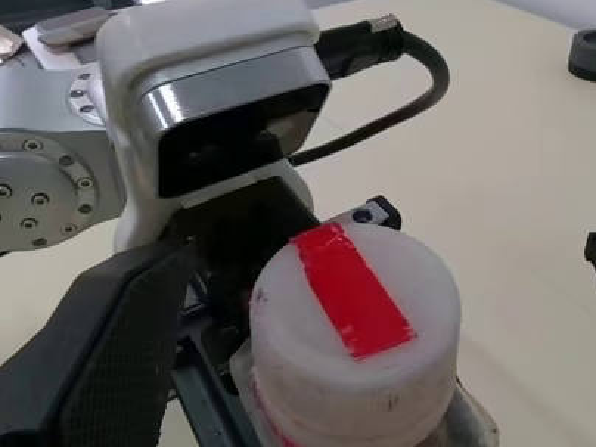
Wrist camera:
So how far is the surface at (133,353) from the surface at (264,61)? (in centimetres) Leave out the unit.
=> 7.5
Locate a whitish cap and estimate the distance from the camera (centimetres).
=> (354,312), 11.0 cm
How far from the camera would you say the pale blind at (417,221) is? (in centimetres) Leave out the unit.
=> Not in the image.
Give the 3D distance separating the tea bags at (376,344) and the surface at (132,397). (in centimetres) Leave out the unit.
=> No tea bags visible.
